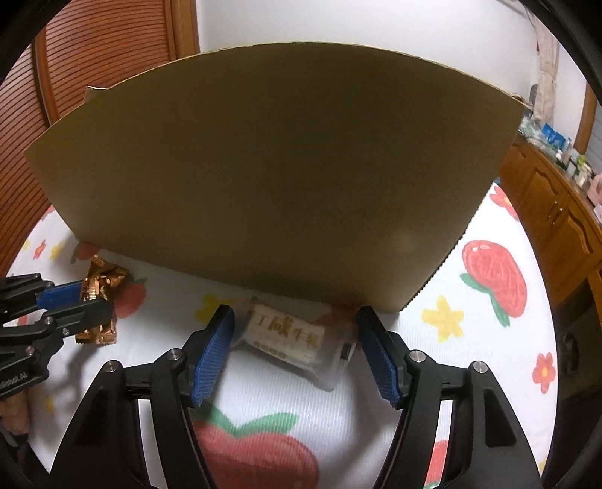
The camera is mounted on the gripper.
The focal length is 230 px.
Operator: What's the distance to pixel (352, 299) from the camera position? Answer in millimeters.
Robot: 118 millimeters
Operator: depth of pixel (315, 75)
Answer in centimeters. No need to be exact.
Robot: 4 centimeters
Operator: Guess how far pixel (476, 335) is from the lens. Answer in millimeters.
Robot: 109 millimeters
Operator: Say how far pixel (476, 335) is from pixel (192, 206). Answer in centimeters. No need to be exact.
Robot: 18 centimeters
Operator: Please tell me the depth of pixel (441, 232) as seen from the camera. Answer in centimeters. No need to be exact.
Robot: 7 centimeters
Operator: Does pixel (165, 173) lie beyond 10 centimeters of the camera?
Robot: no
